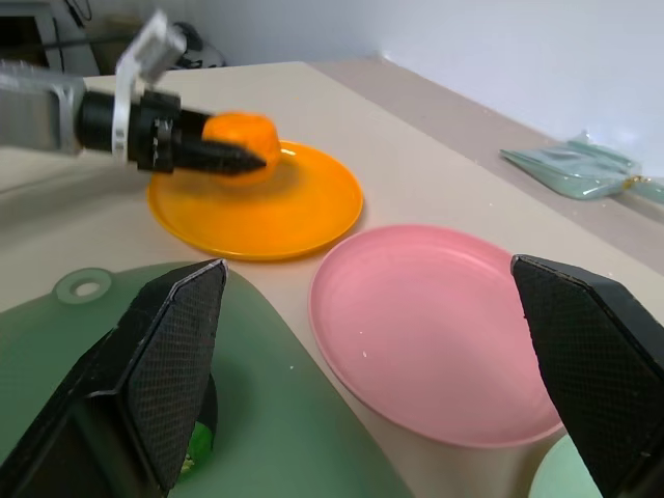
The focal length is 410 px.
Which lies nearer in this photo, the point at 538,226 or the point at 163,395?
the point at 163,395

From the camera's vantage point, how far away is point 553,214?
451 millimetres

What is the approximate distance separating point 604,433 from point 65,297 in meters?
0.318

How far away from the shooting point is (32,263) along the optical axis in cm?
31.0

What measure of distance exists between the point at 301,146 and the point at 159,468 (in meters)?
0.421

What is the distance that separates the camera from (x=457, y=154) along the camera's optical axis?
1.776ft

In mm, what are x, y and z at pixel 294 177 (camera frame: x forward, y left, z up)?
(432, 34, 74)

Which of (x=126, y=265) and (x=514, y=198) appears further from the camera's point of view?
(x=514, y=198)

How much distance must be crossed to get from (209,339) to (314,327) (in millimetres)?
190

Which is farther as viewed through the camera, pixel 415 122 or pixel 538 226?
pixel 415 122

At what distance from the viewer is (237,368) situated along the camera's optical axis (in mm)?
261

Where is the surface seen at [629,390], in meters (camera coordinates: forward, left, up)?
(0.062, -0.047, -0.022)

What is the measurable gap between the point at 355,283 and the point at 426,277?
62 millimetres

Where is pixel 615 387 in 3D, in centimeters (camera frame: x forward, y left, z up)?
(6.5, -4.7, -2.2)

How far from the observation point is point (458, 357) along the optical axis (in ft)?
0.925

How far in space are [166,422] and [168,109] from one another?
318 mm

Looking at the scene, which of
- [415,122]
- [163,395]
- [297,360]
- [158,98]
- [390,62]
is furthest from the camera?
[390,62]

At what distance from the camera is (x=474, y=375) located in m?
0.271

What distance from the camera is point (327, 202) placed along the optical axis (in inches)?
15.77

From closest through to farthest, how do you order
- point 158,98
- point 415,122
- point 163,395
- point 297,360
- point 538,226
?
1. point 163,395
2. point 297,360
3. point 158,98
4. point 538,226
5. point 415,122

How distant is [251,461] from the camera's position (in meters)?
0.219

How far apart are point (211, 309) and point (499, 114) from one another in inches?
27.09

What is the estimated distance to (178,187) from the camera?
393 millimetres
